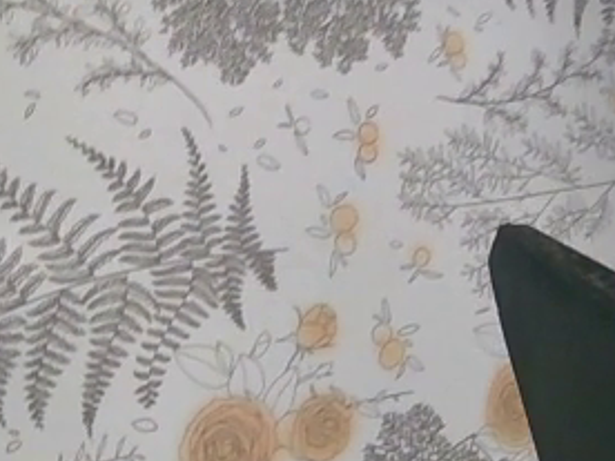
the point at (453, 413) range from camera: 38.9 centimetres.
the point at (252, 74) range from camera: 32.8 centimetres.
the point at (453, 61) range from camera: 37.9 centimetres.
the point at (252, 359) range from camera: 33.5 centimetres.
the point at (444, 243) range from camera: 38.2 centimetres.
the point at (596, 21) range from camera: 42.6 centimetres.
